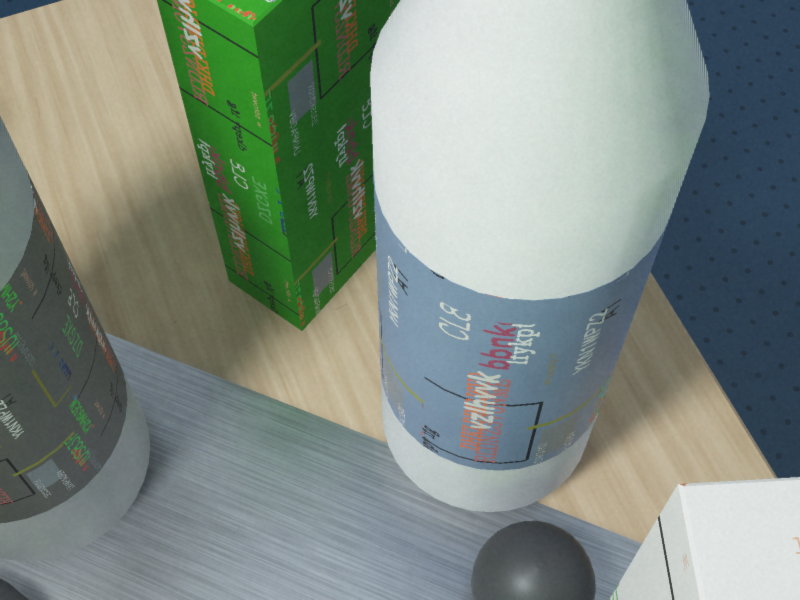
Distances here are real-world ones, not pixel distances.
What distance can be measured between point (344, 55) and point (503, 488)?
0.150 metres

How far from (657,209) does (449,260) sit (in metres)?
0.048

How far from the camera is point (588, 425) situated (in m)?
0.368

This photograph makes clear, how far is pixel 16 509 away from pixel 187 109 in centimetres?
13.4

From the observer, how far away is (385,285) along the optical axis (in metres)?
0.310

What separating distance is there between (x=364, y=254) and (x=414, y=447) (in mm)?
99

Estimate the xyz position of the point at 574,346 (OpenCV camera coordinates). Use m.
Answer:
(0.045, 0.012, 0.295)

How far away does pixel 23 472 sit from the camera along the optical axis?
1.087ft

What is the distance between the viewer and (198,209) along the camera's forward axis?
0.466m

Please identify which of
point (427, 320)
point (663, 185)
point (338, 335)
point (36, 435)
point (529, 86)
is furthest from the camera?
point (338, 335)

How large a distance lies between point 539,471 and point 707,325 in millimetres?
791

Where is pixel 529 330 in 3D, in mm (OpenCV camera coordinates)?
(32, 8, 282)

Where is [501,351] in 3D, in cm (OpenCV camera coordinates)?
(2.6, 1.3, 29.3)

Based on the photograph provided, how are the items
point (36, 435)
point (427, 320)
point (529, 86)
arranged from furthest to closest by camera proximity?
point (36, 435) → point (427, 320) → point (529, 86)

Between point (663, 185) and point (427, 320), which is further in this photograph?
point (427, 320)

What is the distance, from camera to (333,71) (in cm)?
34.3

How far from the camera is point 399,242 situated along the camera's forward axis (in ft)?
0.913

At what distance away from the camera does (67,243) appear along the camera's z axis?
0.458m

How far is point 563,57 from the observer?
0.711 feet

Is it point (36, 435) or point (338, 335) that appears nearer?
point (36, 435)

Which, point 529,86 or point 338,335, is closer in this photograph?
point 529,86

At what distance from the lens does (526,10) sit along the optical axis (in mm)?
212

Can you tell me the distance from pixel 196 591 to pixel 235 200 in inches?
5.23
